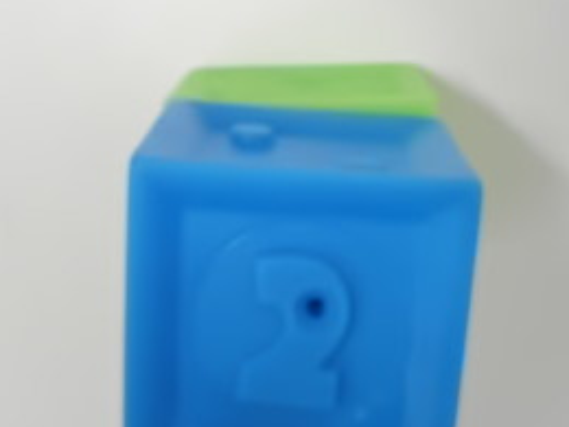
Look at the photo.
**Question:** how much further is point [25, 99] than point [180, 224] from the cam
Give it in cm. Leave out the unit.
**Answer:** 10.0

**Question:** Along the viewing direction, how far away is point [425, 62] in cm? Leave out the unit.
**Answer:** 26.5

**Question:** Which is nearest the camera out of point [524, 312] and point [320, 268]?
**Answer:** point [320, 268]

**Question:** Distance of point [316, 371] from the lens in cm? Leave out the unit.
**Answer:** 17.5

